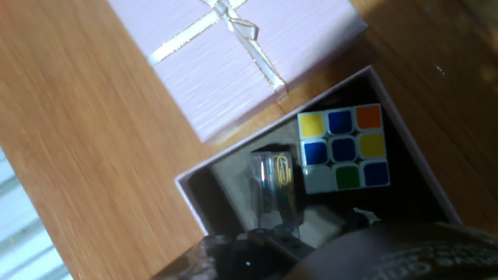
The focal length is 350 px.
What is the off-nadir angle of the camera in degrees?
6
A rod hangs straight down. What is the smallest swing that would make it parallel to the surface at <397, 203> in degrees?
90
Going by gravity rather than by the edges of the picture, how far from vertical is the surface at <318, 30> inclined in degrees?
88
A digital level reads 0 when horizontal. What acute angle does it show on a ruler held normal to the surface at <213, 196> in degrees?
4
